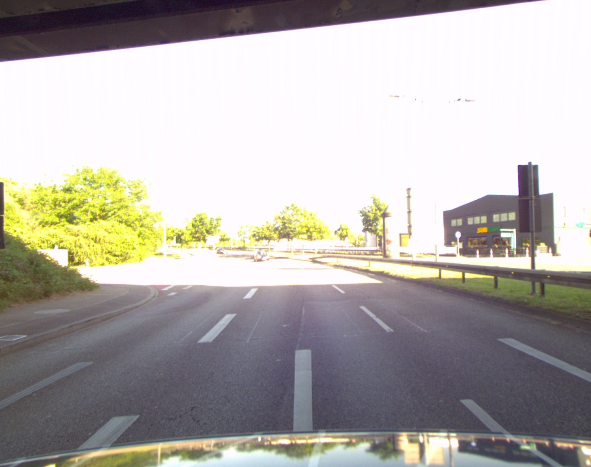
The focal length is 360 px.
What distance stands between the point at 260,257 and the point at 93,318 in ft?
128

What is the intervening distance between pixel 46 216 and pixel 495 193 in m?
62.6

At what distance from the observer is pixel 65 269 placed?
1640cm

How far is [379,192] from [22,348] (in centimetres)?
5116

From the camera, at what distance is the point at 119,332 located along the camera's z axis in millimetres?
8508

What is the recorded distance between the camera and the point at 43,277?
13.8 meters

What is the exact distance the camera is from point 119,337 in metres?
7.88

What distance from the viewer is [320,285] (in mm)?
16615

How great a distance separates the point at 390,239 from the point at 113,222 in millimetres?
37039

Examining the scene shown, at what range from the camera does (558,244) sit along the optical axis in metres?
38.8

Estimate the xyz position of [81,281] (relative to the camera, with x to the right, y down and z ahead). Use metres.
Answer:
(-8.86, 2.04, 15.82)

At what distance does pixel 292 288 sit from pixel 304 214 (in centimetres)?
3744

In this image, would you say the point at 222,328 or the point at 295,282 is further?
the point at 295,282

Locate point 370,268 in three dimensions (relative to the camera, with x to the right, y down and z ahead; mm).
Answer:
(5255, 2400, 24193)

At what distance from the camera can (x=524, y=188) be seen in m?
9.12

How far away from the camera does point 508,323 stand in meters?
7.21

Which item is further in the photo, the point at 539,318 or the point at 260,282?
the point at 260,282

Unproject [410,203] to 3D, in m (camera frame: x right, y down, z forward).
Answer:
(7.88, -1.98, 23.65)

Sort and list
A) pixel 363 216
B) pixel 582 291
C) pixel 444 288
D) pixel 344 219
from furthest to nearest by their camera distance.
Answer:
pixel 344 219 > pixel 363 216 > pixel 444 288 > pixel 582 291

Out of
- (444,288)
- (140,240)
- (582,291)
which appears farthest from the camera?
(140,240)

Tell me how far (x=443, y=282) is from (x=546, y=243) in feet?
109

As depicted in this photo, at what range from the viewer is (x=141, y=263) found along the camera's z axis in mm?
46803

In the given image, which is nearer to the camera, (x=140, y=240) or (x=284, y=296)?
(x=284, y=296)
